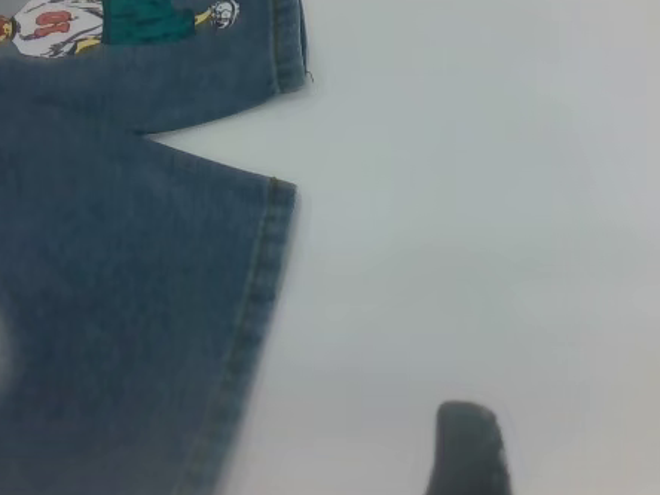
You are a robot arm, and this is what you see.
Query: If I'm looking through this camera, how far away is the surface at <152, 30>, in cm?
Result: 56.4 cm.
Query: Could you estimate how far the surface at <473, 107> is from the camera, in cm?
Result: 52.0 cm.
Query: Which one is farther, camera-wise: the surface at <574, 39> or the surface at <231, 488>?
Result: The surface at <574, 39>.
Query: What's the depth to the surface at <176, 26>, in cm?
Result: 56.4 cm.
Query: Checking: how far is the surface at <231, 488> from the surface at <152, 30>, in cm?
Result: 29.1 cm.
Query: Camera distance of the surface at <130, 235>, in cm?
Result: 49.1 cm.
